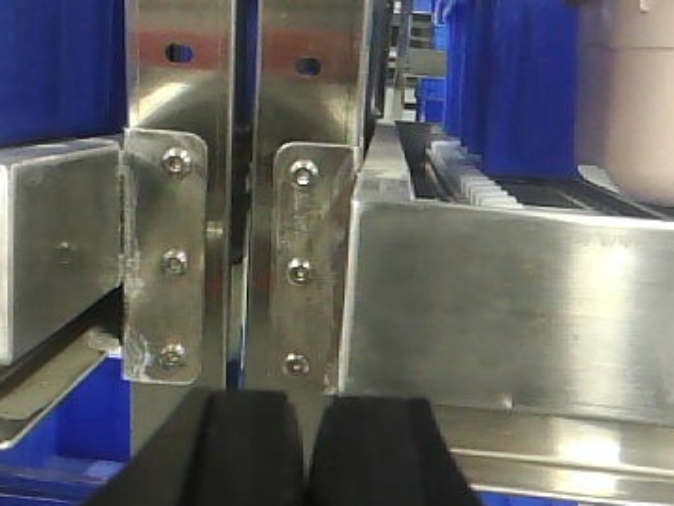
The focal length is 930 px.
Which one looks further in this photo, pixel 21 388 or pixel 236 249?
pixel 236 249

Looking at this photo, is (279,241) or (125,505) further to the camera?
(279,241)

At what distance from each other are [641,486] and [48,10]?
1.514 feet

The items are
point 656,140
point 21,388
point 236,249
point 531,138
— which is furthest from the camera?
point 531,138

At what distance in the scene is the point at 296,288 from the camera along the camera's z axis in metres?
0.454

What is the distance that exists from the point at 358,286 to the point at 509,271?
48mm

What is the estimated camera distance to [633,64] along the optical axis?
23.28 inches

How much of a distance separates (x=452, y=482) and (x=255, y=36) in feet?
1.163

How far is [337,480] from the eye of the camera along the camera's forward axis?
0.094 m

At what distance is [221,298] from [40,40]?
25.0 centimetres

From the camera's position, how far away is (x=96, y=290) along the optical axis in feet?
1.364

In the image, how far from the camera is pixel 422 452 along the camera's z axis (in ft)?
0.328

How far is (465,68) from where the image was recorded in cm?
89.0

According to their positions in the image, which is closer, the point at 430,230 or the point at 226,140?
the point at 430,230

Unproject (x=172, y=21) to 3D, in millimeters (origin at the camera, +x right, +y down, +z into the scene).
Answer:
(-71, -101, 403)

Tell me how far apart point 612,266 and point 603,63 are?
37.1 centimetres

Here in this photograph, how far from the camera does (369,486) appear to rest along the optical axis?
9.1 cm

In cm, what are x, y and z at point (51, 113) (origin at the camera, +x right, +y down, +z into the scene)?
(-19.5, -9.5, 62.8)

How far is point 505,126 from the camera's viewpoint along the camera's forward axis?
2.741 feet

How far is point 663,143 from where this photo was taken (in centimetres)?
58.2

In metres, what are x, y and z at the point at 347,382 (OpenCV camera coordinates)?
(0.003, 0.043, 0.307)

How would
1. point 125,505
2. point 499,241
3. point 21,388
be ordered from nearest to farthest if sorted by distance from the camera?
point 125,505
point 499,241
point 21,388

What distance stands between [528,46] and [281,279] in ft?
1.477
